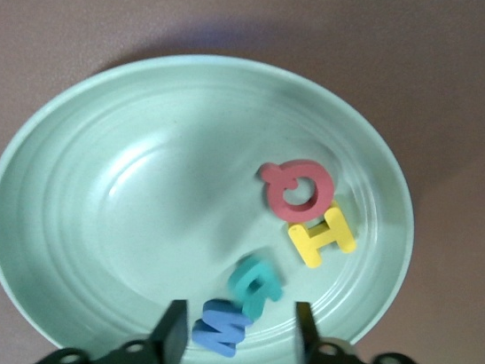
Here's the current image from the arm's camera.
the teal letter located at 256,286 forward offset from fingertips along the tool axis	0.03 m
the teal letter located at 256,286 alignment move from the gripper's centerline	0.01 m to the right and 0.01 m up
